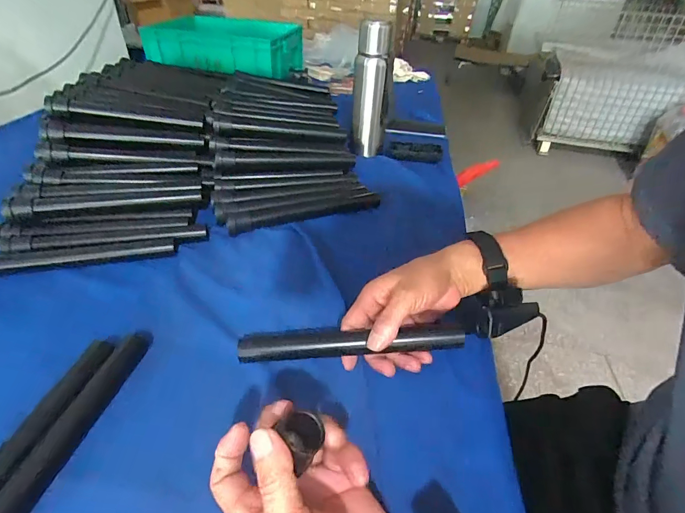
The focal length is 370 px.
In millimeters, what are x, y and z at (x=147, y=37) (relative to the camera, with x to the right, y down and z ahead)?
(-554, -623, 1064)

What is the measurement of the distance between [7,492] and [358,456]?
258 millimetres

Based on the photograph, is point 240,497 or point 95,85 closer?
point 240,497

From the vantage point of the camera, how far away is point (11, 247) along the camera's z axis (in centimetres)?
47.7

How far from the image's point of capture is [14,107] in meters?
1.01

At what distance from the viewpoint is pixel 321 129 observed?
759mm

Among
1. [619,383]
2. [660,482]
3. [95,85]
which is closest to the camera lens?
[660,482]

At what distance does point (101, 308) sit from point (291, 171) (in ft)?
1.25

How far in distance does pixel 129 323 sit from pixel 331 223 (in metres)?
0.31

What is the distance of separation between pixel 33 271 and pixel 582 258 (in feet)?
2.11

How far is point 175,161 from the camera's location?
25.92 inches

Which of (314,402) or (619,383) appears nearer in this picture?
(314,402)

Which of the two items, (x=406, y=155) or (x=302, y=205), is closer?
(x=302, y=205)

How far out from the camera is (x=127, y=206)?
1.798 ft

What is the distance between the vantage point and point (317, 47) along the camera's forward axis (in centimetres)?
143.7

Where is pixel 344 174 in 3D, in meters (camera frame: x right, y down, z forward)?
(0.004, -0.151, 0.694)

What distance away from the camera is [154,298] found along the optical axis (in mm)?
442

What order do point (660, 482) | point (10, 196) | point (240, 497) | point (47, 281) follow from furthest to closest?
point (10, 196) > point (47, 281) > point (660, 482) > point (240, 497)

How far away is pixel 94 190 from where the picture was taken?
1.862ft

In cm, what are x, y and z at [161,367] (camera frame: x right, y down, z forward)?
(-17.6, 10.9, 36.4)

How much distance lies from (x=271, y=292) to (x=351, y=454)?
0.26 metres

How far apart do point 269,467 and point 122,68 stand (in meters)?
0.94

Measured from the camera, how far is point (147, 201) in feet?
1.83
